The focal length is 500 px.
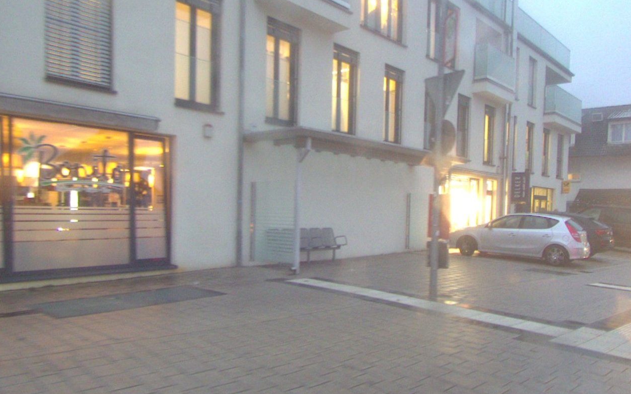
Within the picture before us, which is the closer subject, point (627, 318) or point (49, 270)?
point (627, 318)

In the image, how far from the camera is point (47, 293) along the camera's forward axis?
7.61 m

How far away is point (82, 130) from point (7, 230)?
260cm

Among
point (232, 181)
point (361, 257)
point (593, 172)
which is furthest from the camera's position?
point (593, 172)

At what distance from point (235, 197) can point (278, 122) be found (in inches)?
88.0

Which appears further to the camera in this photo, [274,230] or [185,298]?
[274,230]

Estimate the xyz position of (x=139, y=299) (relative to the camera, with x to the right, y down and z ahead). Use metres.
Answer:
(-2.64, 1.48, 7.28)

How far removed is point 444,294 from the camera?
28.0 feet

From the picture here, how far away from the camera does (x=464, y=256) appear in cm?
1543

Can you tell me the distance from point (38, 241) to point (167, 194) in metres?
2.62

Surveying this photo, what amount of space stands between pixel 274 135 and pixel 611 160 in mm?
35990

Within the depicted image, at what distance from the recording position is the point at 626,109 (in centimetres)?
4030

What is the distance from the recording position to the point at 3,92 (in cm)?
772

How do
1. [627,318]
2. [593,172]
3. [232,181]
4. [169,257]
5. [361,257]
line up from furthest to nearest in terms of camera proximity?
[593,172], [361,257], [232,181], [169,257], [627,318]

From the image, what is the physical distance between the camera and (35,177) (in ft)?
27.2

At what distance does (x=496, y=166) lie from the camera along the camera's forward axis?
878 inches

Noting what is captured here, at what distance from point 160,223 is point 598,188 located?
37.4 meters

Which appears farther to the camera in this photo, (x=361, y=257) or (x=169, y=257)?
(x=361, y=257)

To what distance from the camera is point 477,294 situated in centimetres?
878

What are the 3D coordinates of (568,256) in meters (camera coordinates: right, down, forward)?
(7.31, 1.68, 14.66)

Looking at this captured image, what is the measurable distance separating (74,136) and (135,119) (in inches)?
88.9

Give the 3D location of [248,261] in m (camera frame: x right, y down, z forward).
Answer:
(-1.59, 1.47, 11.64)

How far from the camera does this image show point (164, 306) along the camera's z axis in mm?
6777
